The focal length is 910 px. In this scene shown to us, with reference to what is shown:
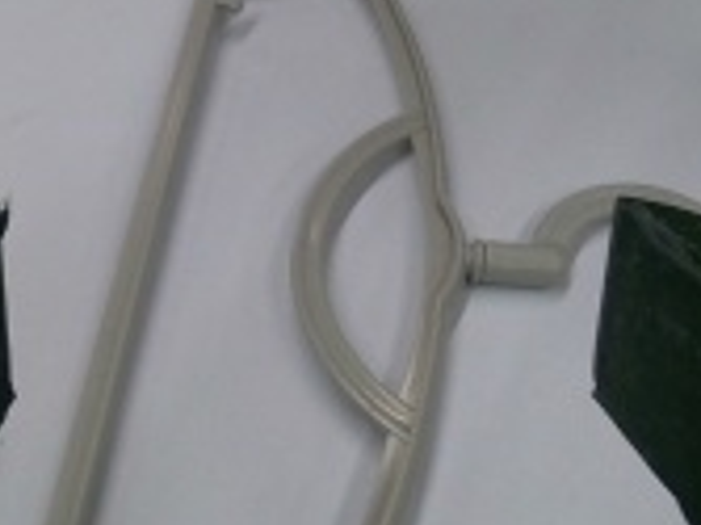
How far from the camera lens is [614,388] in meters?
0.106

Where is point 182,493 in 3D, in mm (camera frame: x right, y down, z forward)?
(-45, 62, 244)

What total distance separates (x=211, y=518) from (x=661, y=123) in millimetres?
197

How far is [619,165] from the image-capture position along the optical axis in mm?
311

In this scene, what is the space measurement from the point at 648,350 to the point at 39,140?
27.1 cm

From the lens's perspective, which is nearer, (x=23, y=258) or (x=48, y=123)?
(x=23, y=258)

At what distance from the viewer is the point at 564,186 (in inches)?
12.07

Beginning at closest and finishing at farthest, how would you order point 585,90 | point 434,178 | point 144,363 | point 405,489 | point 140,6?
point 405,489 < point 144,363 < point 434,178 < point 585,90 < point 140,6

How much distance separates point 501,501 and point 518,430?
21 mm

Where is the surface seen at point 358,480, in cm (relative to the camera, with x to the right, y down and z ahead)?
(0.1, 5.7, 24.7)

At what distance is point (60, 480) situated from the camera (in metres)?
0.241

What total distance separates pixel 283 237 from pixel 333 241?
0.016m

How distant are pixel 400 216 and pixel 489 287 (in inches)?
1.46

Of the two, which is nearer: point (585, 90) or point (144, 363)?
point (144, 363)

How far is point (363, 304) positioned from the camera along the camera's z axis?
0.280 metres

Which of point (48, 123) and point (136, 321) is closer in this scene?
point (136, 321)

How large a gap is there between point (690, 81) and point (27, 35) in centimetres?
25.2

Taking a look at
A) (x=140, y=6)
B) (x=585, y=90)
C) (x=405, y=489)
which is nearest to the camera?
(x=405, y=489)

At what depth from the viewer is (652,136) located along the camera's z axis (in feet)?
1.042

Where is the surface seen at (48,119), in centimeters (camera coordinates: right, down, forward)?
(-11.4, -5.4, 32.9)

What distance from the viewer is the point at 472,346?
0.892ft

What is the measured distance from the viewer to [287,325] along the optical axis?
0.275 metres

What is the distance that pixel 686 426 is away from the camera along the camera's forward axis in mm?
94
